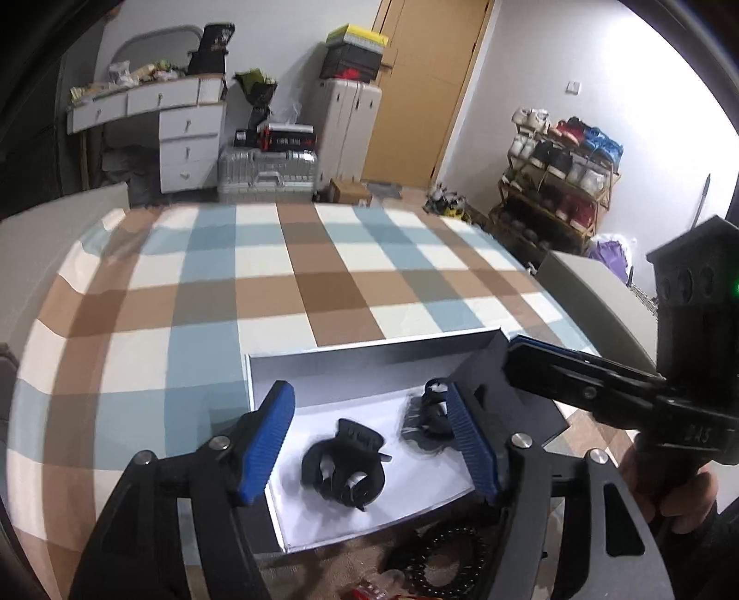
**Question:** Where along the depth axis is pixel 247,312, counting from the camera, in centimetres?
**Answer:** 24 centimetres

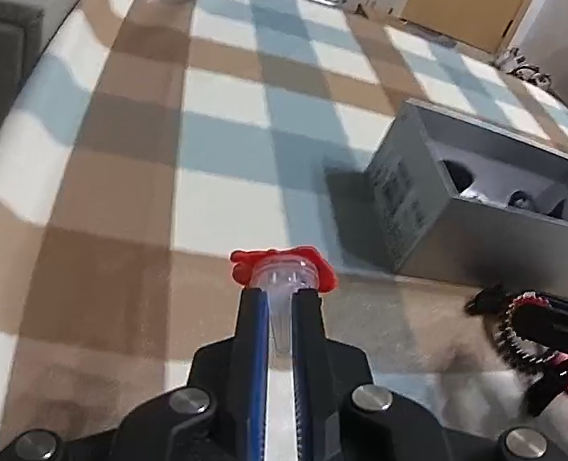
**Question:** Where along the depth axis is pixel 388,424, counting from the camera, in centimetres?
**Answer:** 7 centimetres

